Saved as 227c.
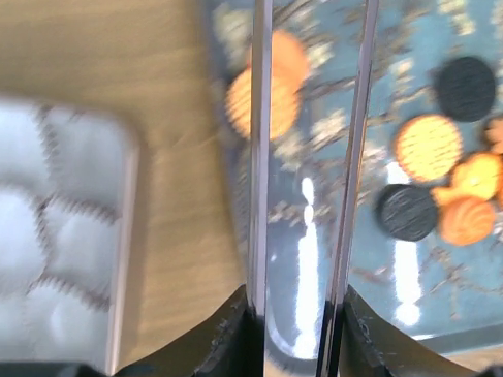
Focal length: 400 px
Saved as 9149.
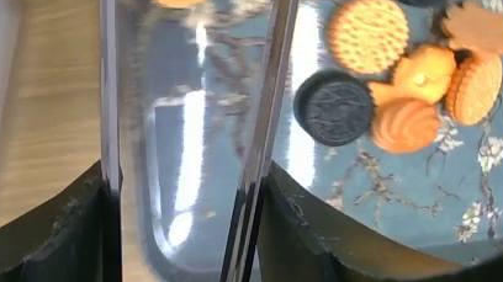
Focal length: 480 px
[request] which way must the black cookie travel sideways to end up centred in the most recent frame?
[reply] left
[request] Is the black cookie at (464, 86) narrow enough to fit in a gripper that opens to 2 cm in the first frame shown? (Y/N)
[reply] N
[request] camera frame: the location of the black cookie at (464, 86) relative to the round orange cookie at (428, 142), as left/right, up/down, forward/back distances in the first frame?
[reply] right: 2.6 cm, up: 4.0 cm, back: 0.5 cm
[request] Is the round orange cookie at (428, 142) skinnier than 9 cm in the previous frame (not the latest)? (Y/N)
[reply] Y
